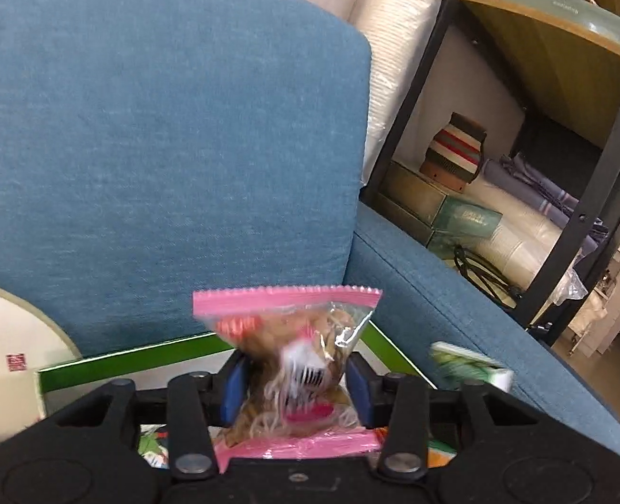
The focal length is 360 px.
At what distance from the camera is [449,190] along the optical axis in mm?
432

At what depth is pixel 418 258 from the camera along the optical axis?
33.8cm

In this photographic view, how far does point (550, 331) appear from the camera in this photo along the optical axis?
2.365ft

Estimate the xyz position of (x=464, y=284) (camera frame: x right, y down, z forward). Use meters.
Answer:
(0.155, 0.031, 0.330)

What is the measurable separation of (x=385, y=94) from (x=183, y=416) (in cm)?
35.3

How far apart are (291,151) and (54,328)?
8.24 inches

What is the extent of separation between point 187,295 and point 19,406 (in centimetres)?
15.2

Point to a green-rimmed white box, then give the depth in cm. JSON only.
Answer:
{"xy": [122, 359], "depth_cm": 19.5}

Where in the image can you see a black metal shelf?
(599, 163)

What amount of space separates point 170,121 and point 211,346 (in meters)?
0.16

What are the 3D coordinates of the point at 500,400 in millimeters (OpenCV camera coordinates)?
(54, 41, 83)

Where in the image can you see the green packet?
[470, 363]

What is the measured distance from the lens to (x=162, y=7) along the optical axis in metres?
0.17

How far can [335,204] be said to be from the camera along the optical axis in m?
0.31

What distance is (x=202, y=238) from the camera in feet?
0.77

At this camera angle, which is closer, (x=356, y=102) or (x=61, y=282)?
(x=61, y=282)

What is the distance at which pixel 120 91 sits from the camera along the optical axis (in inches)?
6.80

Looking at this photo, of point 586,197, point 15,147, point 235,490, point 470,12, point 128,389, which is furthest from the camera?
point 470,12

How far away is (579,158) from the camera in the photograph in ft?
2.13

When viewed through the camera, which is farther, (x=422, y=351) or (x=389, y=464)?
(x=422, y=351)
